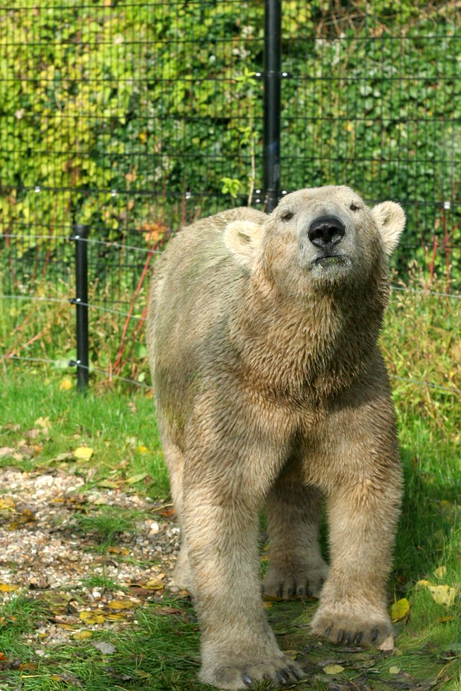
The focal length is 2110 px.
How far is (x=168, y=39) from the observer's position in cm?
2045

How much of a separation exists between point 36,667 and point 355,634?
4.80 feet

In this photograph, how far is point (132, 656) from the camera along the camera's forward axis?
8523 mm

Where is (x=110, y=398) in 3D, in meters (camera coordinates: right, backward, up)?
(-0.86, -15.10, -0.38)

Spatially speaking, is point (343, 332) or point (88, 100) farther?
point (88, 100)

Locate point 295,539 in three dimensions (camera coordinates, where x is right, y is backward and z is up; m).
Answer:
(0.31, -10.09, -0.93)

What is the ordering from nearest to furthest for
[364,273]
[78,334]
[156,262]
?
[364,273] < [156,262] < [78,334]

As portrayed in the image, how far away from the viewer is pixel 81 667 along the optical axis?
26.7 feet

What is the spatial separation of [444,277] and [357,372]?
8.98 meters

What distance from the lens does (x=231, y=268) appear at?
30.7 ft

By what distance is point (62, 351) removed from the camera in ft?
55.3

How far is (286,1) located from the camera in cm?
2068

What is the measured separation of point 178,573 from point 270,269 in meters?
2.46

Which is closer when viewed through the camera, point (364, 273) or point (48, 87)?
point (364, 273)

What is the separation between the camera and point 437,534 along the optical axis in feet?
34.8

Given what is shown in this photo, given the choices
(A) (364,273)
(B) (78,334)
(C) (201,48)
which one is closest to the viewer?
(A) (364,273)

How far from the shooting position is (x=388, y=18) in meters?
20.7

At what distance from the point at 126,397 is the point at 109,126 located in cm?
602

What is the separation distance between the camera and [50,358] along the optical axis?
55.2 feet

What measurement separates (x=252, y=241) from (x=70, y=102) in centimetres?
1268

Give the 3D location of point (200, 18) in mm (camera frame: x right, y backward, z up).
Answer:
(-290, -20171, 3133)

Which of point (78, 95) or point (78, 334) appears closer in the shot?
point (78, 334)

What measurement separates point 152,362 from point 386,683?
3071 millimetres
